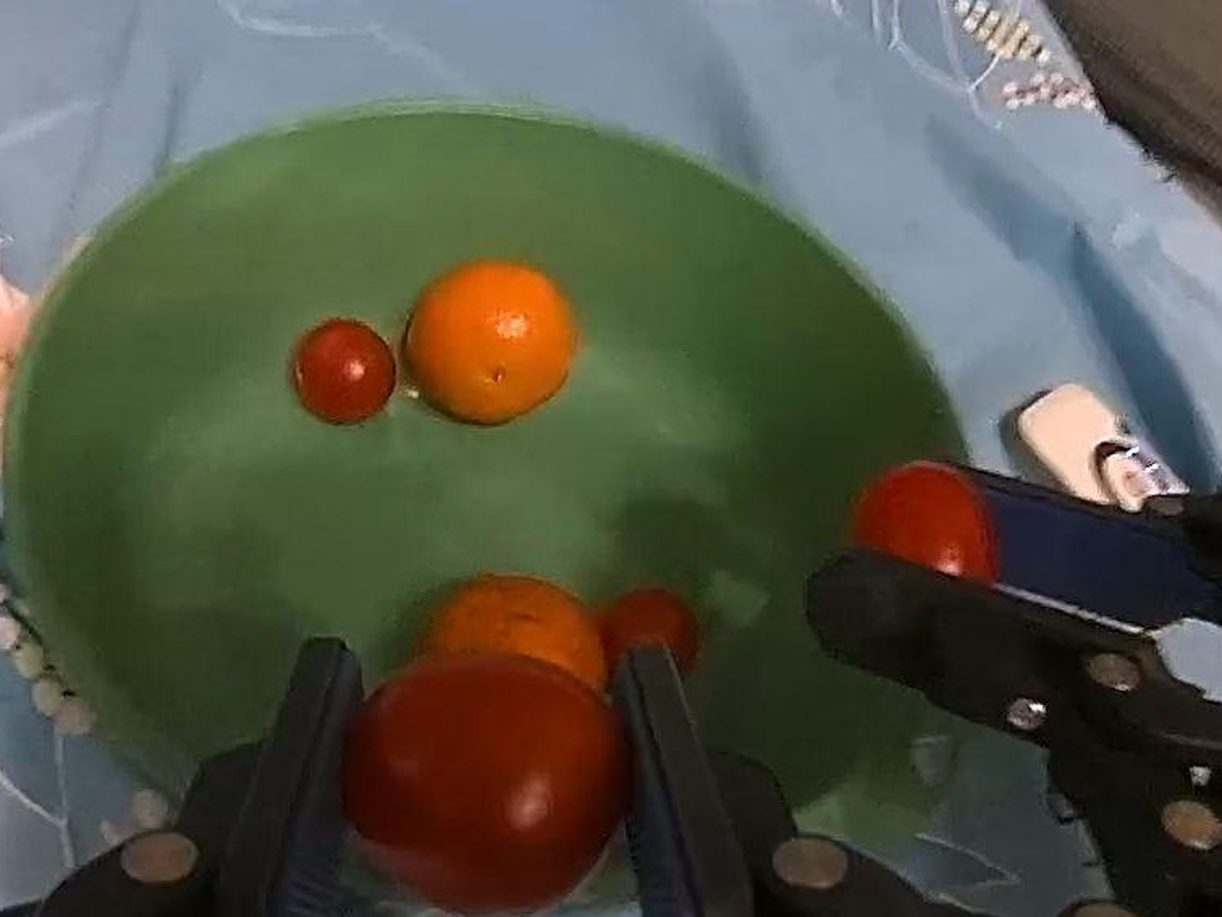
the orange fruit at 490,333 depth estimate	26.4cm
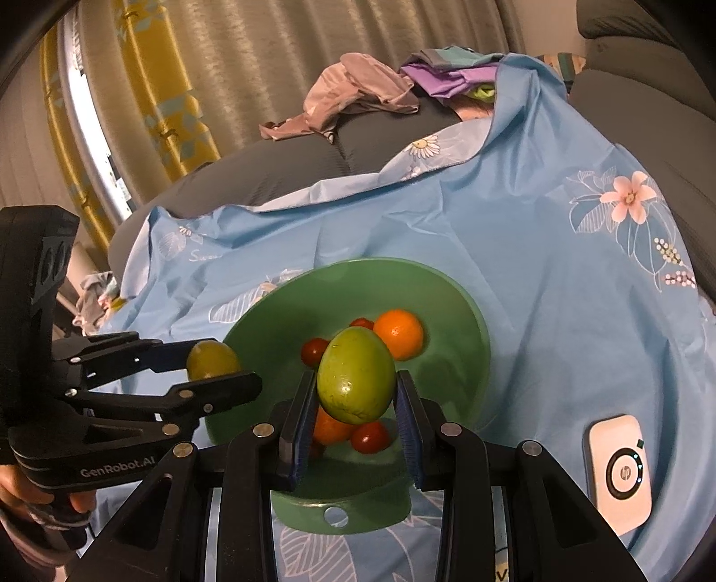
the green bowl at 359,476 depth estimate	17.5cm
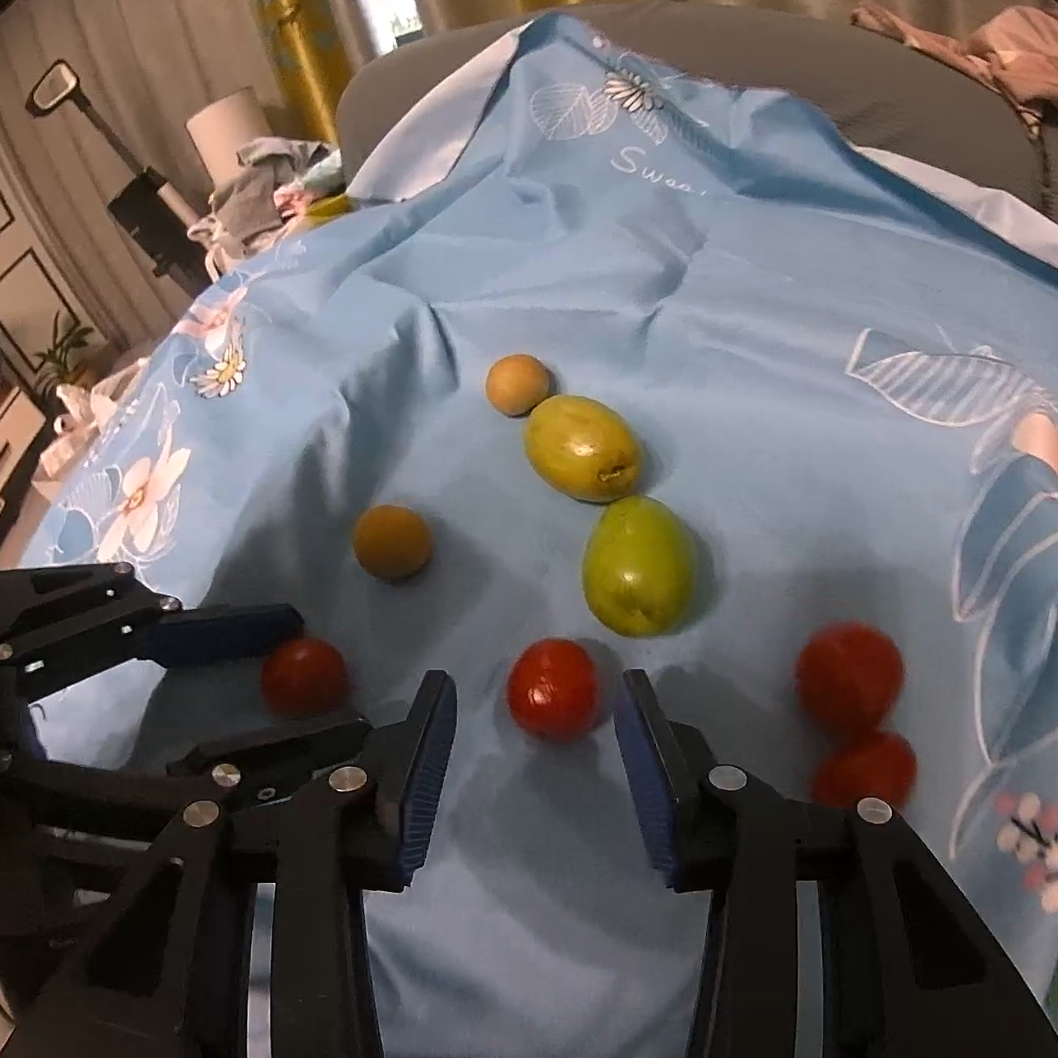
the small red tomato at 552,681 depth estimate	12.5cm
